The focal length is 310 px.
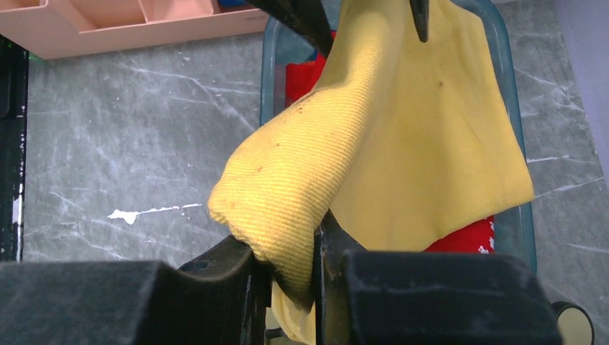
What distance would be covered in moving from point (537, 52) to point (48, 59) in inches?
25.31

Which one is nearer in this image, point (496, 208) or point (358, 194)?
point (358, 194)

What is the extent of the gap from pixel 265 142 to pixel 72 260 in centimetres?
39.2

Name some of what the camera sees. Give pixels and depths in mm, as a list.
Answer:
- yellow cloth [430,144]: 208 mm

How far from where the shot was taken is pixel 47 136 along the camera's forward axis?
1.284 feet

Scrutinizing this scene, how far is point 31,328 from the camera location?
1.16 inches

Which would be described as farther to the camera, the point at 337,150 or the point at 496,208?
the point at 496,208

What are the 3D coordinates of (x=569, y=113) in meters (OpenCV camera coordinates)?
(0.325, -0.072, 0.385)

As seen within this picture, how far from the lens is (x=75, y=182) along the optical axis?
14.98 inches

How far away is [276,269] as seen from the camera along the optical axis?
0.091 m

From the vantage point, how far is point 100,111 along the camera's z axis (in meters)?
0.396

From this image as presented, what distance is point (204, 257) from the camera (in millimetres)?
81

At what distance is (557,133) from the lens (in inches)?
15.02

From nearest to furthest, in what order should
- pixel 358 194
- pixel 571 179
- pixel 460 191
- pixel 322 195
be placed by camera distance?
1. pixel 322 195
2. pixel 358 194
3. pixel 460 191
4. pixel 571 179

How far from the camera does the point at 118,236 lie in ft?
1.210

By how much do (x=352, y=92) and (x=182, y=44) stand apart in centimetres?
37.5

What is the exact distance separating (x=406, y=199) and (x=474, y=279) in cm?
17.1

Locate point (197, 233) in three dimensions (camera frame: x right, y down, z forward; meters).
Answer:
(-0.133, 0.074, 0.368)
